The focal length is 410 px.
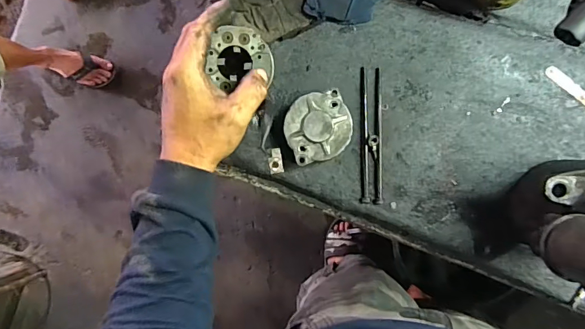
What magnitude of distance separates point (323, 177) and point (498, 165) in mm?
215

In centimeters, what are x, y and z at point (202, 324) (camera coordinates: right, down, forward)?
(-8.0, 14.2, 36.5)

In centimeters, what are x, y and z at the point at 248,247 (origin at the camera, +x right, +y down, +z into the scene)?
(-14.2, 27.0, 133.5)

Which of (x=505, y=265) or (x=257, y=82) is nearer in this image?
(x=257, y=82)

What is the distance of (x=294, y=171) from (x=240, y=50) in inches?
6.74

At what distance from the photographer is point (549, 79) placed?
0.494 meters

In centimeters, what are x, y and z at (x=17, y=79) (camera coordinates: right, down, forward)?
(-91.5, -28.4, 136.8)

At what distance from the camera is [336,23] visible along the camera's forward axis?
50.7 centimetres

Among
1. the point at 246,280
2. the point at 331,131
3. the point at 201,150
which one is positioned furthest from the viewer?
the point at 246,280

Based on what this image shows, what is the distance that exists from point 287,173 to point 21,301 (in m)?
1.276

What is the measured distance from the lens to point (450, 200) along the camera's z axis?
1.668 ft

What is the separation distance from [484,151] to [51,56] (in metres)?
1.281

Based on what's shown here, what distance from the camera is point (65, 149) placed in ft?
4.447

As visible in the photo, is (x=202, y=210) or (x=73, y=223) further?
(x=73, y=223)

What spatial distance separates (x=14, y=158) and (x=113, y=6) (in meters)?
0.609

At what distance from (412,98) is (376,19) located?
10.7 centimetres

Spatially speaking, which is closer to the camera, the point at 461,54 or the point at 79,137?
the point at 461,54

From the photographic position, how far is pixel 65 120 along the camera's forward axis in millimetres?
1335

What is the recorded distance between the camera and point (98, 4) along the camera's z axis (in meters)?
1.359

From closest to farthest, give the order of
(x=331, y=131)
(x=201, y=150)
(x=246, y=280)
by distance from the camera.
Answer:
(x=201, y=150) < (x=331, y=131) < (x=246, y=280)

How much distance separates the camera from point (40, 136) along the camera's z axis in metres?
1.365

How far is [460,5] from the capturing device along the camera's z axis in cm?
51.0

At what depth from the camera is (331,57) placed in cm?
51.3
